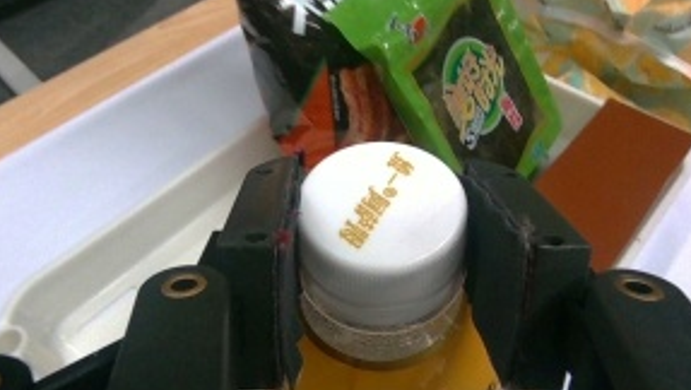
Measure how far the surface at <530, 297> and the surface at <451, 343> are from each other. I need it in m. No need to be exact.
0.03 meters.
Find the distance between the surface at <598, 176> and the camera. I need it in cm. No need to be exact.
26 centimeters.
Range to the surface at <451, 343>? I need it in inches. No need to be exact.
4 inches.
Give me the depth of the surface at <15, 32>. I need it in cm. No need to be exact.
153 centimeters.
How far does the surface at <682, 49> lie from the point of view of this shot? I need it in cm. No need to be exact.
31 centimeters.
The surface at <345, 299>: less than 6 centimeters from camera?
No.
